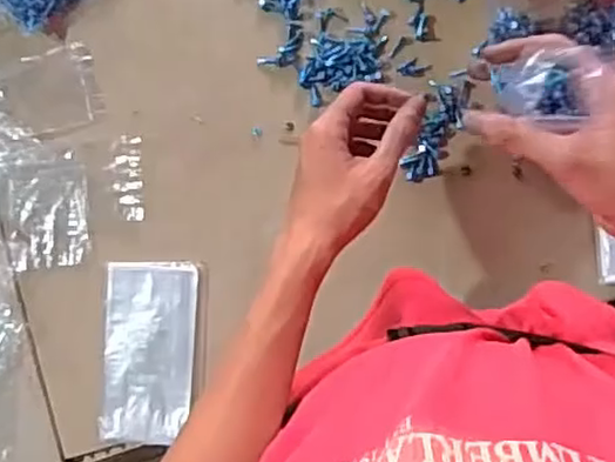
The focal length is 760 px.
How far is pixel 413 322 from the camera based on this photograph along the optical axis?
521 mm

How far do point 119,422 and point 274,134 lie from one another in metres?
0.29

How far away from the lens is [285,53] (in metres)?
0.68

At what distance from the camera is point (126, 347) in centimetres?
68.8

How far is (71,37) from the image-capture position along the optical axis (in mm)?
692

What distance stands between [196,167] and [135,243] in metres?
0.09

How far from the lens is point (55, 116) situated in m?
0.69

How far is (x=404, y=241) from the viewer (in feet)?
2.22

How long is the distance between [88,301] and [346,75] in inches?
12.25

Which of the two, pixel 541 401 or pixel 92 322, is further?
pixel 92 322

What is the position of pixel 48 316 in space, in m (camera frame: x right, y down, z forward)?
(-0.240, 0.077, 0.701)

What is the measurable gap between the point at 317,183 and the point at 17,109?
340mm

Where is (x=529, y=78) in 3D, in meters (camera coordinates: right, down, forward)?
(0.130, -0.090, 0.443)

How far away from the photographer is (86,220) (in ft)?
2.28

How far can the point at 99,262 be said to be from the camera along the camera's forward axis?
693mm

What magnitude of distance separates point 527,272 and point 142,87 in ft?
1.26

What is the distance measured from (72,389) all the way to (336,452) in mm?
387

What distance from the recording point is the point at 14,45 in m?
0.69

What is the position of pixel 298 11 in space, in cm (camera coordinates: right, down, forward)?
(-0.9, -20.2, 68.1)
